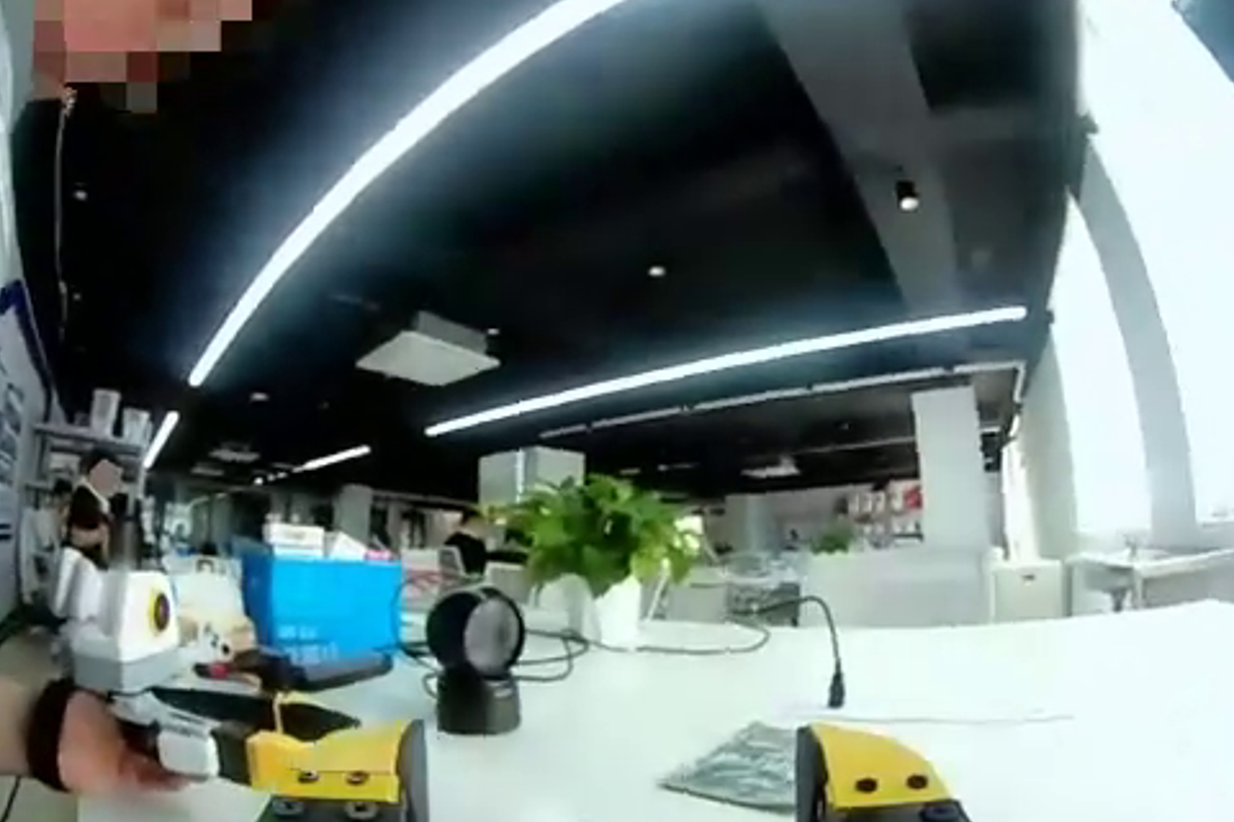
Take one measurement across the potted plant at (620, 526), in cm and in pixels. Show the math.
Actual span ~ 22.5 cm
Opposite edges: (564, 580), (656, 493)
Span in the image = sqrt((656 - 564)**2 + (580 - 493)**2) = 127 px
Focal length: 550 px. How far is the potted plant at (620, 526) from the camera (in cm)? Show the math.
Depth = focal length * actual span / span in the image = 550 * 22.5 / 127 = 97.4 cm
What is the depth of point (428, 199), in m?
2.606
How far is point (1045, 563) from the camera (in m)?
2.169
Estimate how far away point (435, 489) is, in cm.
547.3
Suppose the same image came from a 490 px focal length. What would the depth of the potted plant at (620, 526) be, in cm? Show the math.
Depth = focal length * actual span / span in the image = 490 * 22.5 / 127 = 86.8 cm
